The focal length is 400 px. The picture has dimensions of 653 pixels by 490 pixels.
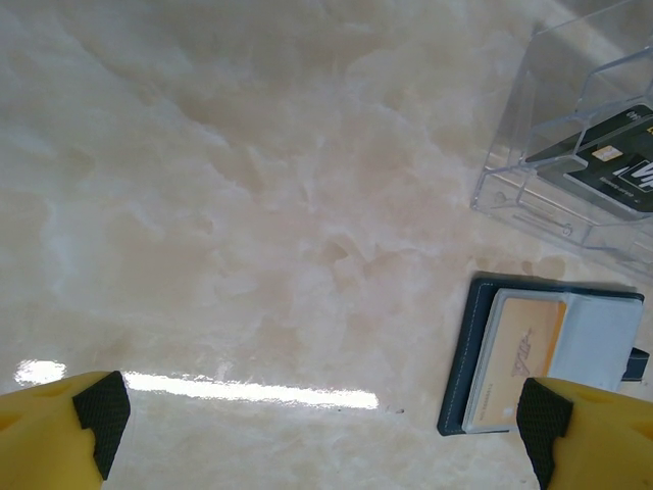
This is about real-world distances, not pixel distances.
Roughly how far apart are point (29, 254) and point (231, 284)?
0.271ft

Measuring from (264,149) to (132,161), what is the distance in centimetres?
5.7

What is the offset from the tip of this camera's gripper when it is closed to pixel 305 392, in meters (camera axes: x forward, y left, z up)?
(0.122, 0.008, -0.043)

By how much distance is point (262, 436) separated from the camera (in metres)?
0.212

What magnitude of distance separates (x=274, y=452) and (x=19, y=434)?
0.574ft

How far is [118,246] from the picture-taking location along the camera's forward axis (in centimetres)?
17.1

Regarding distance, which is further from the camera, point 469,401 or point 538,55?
point 469,401

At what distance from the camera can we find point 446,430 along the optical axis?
25.1 centimetres

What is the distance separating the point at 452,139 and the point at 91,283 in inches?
7.53

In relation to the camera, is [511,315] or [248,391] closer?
[248,391]

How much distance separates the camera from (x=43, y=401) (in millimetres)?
74

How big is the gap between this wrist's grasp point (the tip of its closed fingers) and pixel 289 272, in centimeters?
11.0

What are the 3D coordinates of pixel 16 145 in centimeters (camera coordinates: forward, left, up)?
(15.2, 11.6, 4.0)

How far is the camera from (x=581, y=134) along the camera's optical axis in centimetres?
18.0

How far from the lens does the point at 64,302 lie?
0.168m

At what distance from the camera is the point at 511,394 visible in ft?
0.844

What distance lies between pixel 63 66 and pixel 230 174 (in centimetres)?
7.4

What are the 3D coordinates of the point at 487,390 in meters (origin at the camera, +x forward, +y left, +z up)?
(0.249, -0.105, -0.089)

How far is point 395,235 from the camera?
0.712 ft

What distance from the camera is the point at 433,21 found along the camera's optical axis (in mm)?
201

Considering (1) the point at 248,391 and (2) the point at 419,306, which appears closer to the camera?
(1) the point at 248,391

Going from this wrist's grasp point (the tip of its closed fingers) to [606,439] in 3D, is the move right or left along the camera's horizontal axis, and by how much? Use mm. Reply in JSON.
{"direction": "right", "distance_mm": 47}

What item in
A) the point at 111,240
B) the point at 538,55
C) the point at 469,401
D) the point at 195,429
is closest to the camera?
the point at 111,240

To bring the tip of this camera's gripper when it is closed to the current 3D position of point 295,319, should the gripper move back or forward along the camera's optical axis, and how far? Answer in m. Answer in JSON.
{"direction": "forward", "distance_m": 0.112}

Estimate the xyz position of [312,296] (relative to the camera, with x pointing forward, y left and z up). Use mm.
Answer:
(207, 4, -25)

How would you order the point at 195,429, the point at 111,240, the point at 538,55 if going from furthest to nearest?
1. the point at 538,55
2. the point at 195,429
3. the point at 111,240
